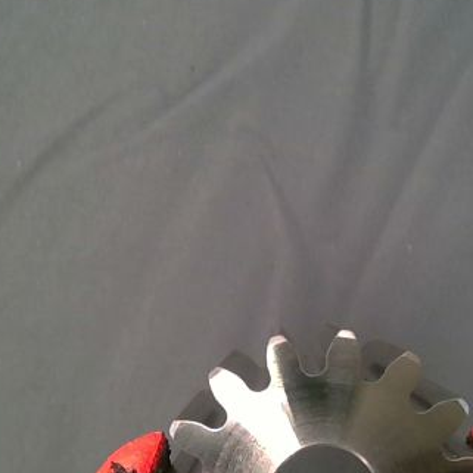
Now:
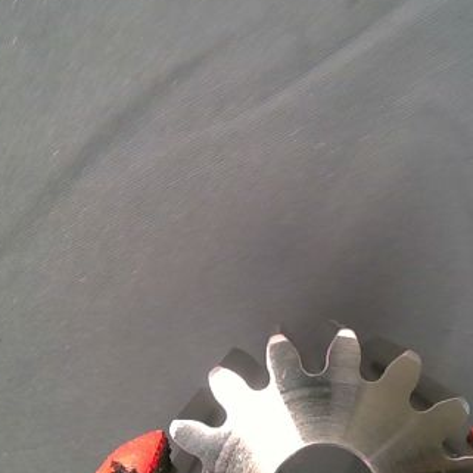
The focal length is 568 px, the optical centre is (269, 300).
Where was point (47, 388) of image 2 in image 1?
[18, 313]
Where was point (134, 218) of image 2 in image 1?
[69, 202]
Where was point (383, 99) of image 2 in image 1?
[217, 124]
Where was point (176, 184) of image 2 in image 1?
[93, 180]
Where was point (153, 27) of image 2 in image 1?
[76, 88]
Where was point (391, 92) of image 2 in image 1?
[221, 119]
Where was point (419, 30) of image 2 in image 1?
[235, 82]
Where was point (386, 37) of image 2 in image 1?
[215, 88]
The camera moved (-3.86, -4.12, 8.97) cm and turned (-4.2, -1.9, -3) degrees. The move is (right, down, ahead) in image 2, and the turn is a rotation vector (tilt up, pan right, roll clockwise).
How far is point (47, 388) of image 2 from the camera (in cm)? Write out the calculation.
In image 1: (18, 313)
Lens distortion: small
Without the rotation = (18, 313) rotated by (4.2, 1.9, 3) degrees = (41, 259)
Disparity in y = 259 - 388 = -129 px
Pixels from centre = 259 - 300 = -41 px
Depth = (focal length × move down - pixels from centre × move ahead) / disparity = (568 × (-4.12) - (-41) × 8.97) / (-129) = (-2340.16 - (-367.77)) / (-129) = -1972.39 / (-129) = 15.3 cm
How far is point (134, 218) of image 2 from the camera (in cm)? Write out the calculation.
In image 1: (69, 202)
Lens distortion: small
Without the rotation = (69, 202) rotated by (4.2, 1.9, 3) degrees = (93, 150)
Disparity in y = 150 - 218 = -68 px
Pixels from centre = 150 - 300 = -150 px
Depth = (focal length × move down - pixels from centre × move ahead) / disparity = (568 × (-4.12) - (-150) × 8.97) / (-68) = (-2340.16 - (-1345.5)) / (-68) = -994.66 / (-68) = 14.6 cm
